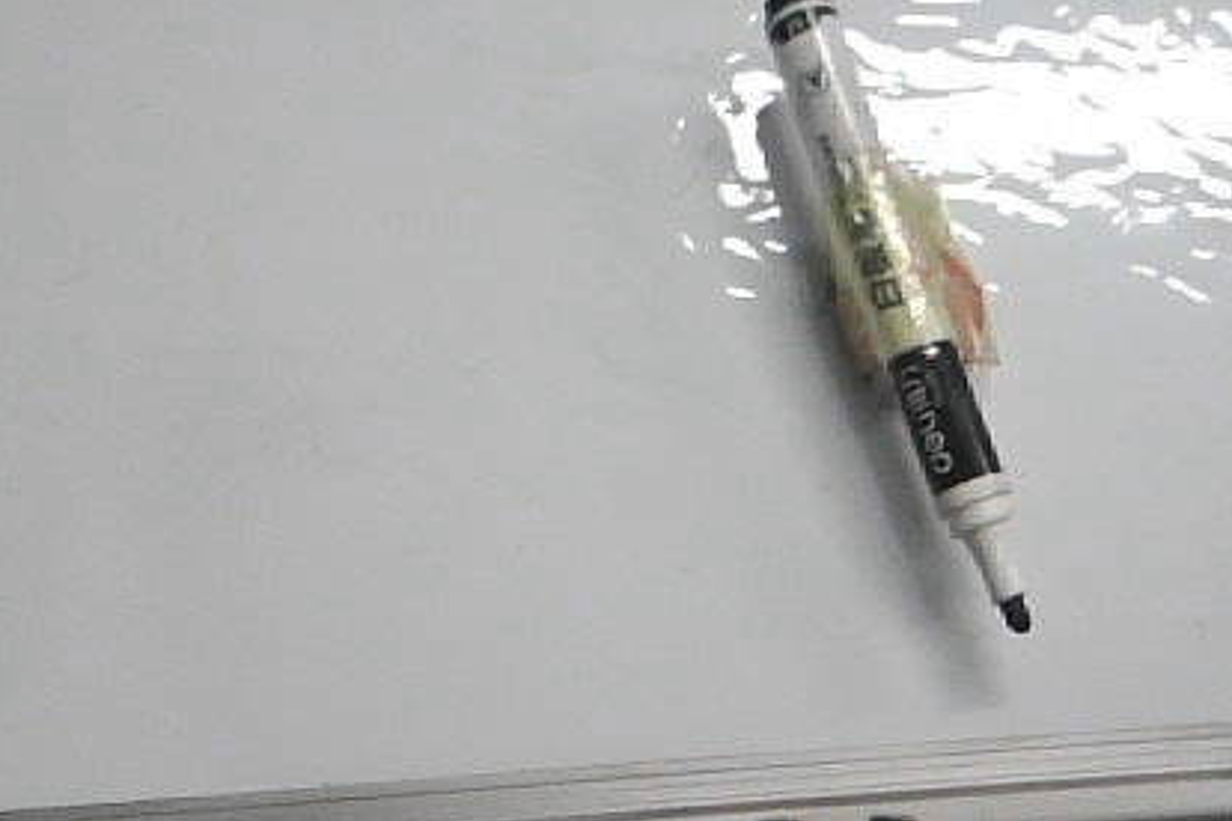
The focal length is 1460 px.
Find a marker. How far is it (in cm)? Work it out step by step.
Position in the image: (873, 242)
Edge pixels: (868, 322), (941, 295)
Apparent size = sqrt((941 - 868)^2 + (322 - 295)^2) = 78 px
True size: about 1.5 cm
Depth = focal length * true size / apparent size = 1460 * 1.5 / 78 = 28.1 cm
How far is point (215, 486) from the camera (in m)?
0.285
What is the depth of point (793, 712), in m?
0.287
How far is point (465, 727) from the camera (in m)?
0.278
